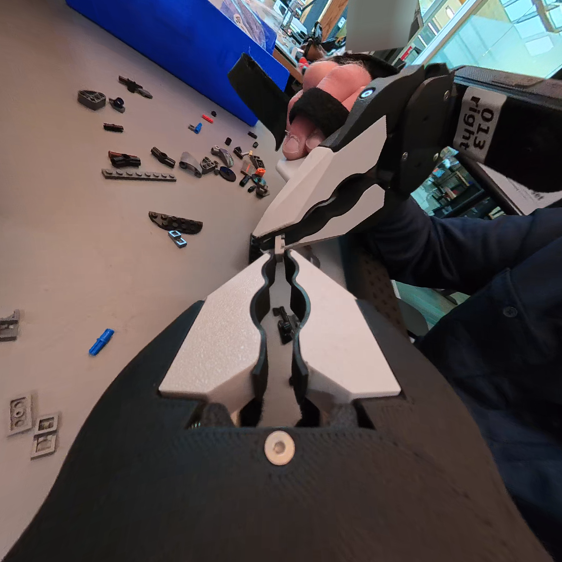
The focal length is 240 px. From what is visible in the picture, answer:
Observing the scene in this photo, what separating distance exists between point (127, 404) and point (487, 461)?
8.2 centimetres

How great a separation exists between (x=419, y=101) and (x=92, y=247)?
0.760 feet

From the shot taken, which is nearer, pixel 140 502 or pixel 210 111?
pixel 140 502

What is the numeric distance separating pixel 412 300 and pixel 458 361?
2.175 m

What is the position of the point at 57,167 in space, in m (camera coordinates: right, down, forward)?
(-0.171, -0.087, 0.186)

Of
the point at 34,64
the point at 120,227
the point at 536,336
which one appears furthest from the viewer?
the point at 536,336

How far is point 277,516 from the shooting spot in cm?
4.1

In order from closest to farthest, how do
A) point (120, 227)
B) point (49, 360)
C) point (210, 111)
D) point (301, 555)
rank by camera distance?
point (301, 555)
point (49, 360)
point (120, 227)
point (210, 111)

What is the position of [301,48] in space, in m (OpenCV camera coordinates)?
(0.139, -1.536, 1.585)

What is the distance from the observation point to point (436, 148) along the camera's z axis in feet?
0.582

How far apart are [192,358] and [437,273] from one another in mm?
438

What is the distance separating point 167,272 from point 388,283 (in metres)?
0.321

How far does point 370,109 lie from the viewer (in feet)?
0.433

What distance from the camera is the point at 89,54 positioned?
0.276 m

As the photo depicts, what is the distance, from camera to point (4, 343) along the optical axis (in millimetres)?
124

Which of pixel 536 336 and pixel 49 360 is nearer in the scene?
pixel 49 360

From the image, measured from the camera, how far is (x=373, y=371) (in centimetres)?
6.9

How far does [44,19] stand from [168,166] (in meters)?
0.210

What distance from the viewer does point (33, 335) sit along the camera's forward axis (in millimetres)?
132

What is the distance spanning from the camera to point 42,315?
0.138 metres

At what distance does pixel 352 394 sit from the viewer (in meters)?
0.063

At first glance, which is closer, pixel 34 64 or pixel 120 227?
pixel 120 227

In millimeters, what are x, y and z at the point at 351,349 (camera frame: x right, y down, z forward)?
(22, 21, 75)
